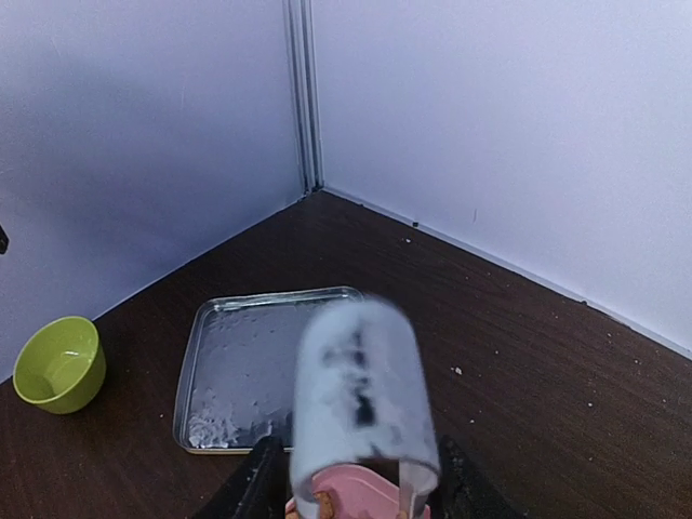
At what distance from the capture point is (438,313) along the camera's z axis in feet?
1.28

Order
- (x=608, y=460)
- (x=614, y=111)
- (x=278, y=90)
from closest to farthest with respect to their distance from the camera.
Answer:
(x=608, y=460), (x=614, y=111), (x=278, y=90)

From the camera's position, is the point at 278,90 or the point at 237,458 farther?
the point at 278,90

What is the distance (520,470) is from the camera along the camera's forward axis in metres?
0.24

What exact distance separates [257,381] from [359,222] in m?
0.29

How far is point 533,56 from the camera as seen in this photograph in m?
0.32

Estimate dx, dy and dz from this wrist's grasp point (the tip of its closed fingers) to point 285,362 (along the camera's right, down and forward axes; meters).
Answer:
(-0.064, 0.047, 0.246)

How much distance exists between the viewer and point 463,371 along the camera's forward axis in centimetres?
32.6

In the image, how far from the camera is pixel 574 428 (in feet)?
0.86

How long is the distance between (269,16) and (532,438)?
62.3cm

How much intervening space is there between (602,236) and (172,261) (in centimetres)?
58.4

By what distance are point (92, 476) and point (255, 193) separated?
47.4 centimetres

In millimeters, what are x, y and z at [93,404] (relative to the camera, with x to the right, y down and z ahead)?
(-263, 151, 289)

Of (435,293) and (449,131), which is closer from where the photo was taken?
(435,293)

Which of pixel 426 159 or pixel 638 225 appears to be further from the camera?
pixel 426 159

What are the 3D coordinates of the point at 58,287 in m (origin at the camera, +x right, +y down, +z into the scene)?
(-0.380, 0.039, 0.371)

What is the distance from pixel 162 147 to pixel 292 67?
0.24 m

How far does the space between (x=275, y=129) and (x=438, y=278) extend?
353 mm

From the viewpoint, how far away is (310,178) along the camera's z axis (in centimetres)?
65.7

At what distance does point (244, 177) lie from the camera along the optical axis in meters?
0.56

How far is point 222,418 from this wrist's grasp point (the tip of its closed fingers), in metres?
0.24

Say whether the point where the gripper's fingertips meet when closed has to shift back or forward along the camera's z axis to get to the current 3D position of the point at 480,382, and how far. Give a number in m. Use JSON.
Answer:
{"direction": "forward", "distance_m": 0.223}

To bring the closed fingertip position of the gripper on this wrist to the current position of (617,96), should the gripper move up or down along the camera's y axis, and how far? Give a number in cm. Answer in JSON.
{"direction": "up", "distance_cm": 21.7}

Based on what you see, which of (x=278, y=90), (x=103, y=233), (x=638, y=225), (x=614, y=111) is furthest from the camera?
(x=278, y=90)

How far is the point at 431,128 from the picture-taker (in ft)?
1.51

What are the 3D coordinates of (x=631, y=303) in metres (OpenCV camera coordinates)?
(0.351, 0.058, 0.364)

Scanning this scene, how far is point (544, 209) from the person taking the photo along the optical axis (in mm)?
403
